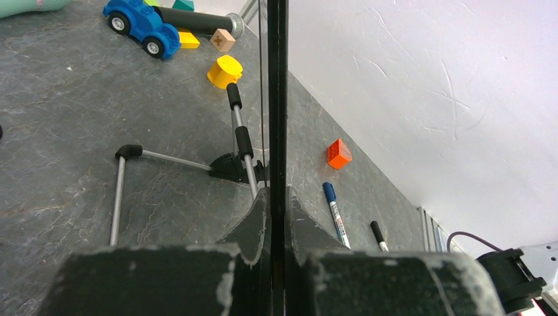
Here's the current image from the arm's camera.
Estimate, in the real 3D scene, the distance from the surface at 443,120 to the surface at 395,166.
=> 168 millimetres
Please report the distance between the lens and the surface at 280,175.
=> 99 millimetres
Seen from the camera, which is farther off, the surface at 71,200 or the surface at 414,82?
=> the surface at 414,82
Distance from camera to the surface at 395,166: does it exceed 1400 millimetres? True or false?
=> false
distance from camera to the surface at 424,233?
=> 693 millimetres
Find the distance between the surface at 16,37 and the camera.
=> 270 millimetres
